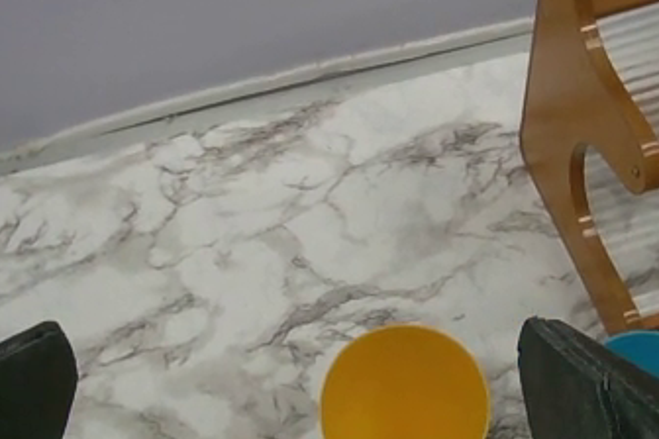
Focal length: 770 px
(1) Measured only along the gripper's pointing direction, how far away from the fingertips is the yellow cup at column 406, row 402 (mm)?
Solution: 114 mm
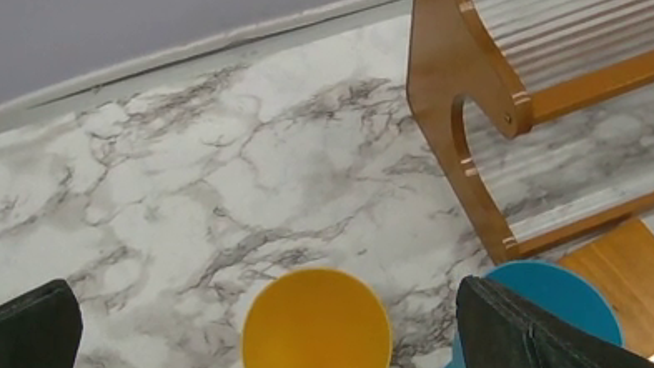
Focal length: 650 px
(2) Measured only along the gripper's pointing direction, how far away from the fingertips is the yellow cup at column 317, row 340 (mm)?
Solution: 112 mm
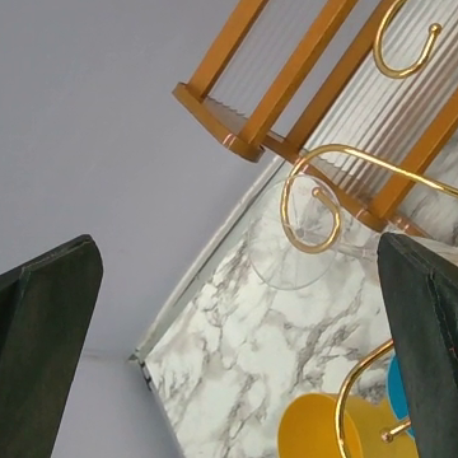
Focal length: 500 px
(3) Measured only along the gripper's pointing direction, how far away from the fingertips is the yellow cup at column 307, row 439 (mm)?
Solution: 23 mm
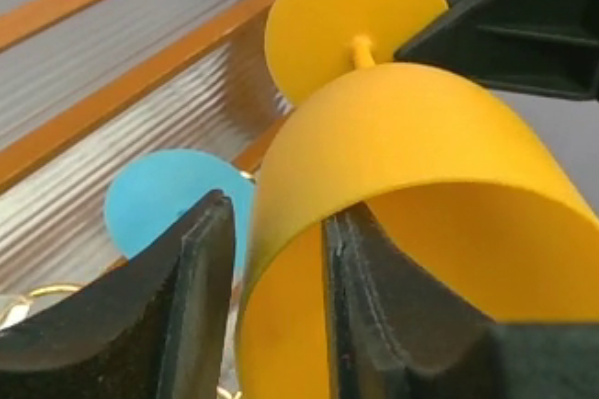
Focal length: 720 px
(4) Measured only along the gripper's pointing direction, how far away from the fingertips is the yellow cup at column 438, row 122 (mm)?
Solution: 14 mm
